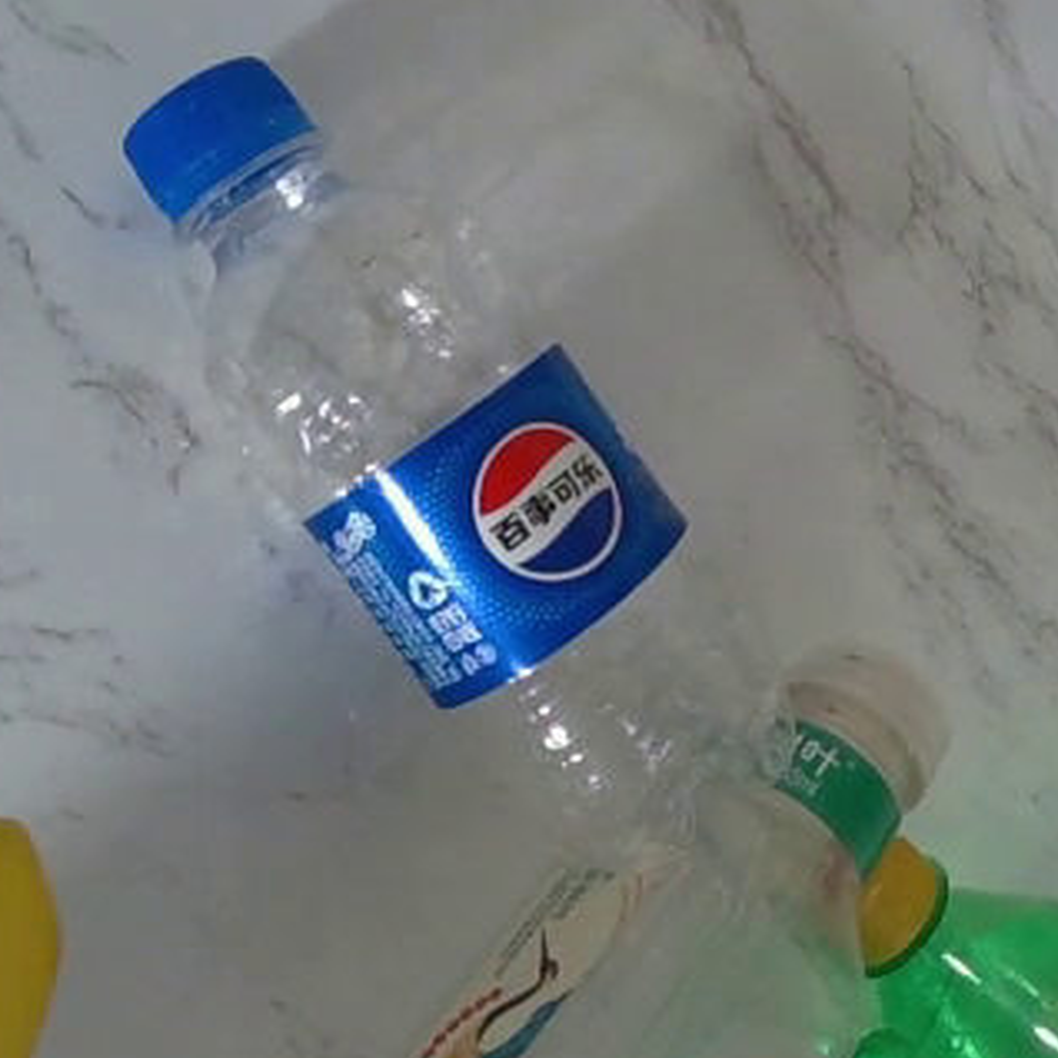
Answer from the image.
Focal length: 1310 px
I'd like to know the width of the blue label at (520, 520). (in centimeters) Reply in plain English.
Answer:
The blue label at (520, 520) measures 5.2 cm across.
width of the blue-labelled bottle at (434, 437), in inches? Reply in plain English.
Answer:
The physical width of the blue-labelled bottle at (434, 437) comes out to 2.1 in.
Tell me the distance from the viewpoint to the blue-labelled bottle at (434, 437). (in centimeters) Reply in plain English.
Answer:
In this image, the depth of the blue-labelled bottle at (434, 437) is roughly 21.1 cm.
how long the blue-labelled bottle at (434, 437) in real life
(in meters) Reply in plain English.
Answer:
The physical length of the blue-labelled bottle at (434, 437) comes to roughly 0.155 m.
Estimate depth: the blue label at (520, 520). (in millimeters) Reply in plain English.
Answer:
The blue label at (520, 520) has a depth from the camera of 215 mm.
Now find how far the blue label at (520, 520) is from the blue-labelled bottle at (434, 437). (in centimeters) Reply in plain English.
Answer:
The distance from the blue-labelled bottle at (434, 437) to the blue label at (520, 520) is 2.0 cm.
